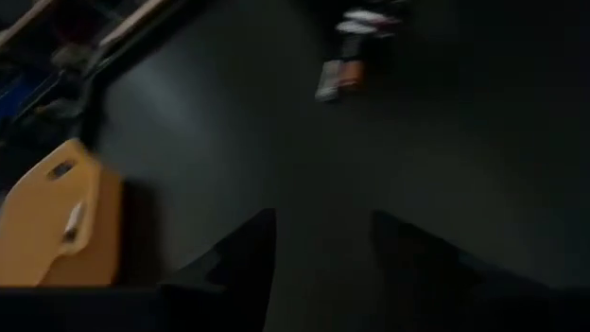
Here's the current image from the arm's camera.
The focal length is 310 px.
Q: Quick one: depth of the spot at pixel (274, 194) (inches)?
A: ~8.7 in
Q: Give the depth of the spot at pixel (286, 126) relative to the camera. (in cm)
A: ~24.6 cm
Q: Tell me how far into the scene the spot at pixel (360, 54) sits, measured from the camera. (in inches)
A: ~9.1 in
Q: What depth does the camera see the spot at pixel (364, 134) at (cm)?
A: ~20.7 cm
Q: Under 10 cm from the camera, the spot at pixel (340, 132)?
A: no
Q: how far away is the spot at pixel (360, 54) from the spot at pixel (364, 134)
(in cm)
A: ~6.8 cm
